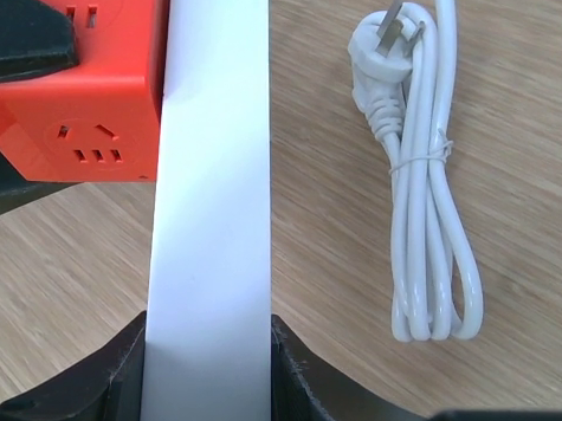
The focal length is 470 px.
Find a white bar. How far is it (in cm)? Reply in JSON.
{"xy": [206, 394], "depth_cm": 10.8}
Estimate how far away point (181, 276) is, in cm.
11.7
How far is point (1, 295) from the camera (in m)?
0.360
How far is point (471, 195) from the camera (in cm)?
23.5
